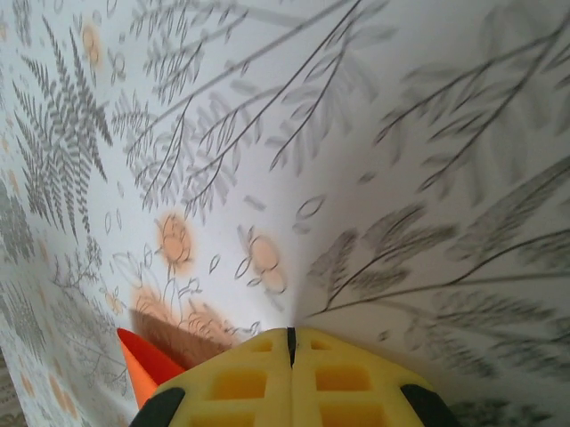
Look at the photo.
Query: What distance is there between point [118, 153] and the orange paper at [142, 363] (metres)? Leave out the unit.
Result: 0.086
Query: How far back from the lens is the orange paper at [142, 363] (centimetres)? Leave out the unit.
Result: 14.1
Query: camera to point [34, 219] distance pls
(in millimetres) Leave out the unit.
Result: 244
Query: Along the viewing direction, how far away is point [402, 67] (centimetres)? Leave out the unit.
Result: 6.1
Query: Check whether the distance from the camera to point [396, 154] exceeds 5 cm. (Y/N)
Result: Y.
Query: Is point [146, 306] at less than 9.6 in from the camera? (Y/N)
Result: Y.
